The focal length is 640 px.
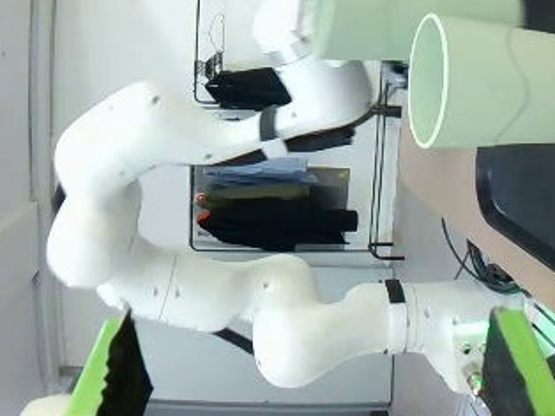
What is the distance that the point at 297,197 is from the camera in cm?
388.1

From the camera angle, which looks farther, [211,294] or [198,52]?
[198,52]

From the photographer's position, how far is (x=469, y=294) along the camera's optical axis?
0.93 m

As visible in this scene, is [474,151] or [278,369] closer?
[474,151]

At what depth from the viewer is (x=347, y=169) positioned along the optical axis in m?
3.95

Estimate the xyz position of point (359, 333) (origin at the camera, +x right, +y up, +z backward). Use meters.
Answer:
(0.118, -0.184, -0.919)

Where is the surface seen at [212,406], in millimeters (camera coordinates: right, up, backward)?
(-467, -1425, -4459)

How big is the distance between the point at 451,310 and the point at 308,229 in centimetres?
296.2

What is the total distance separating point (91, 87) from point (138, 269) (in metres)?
3.64

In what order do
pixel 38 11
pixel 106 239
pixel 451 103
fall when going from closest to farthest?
pixel 451 103 < pixel 106 239 < pixel 38 11

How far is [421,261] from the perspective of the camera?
3518 mm

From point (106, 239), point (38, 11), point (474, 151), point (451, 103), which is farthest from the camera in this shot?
point (38, 11)

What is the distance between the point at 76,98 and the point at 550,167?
13.557 ft

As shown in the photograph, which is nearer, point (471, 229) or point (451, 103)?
point (451, 103)

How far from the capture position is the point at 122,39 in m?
4.20

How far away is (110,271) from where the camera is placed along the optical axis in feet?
2.86

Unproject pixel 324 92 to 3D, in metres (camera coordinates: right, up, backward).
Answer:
(0.054, 0.133, -0.734)

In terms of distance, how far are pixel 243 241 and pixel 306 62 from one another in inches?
126.60

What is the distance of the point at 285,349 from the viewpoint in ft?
2.94

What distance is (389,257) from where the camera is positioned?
3.94 m

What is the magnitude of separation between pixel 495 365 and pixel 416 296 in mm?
832

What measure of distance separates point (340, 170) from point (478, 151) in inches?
128.30

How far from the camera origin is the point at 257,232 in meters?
3.86
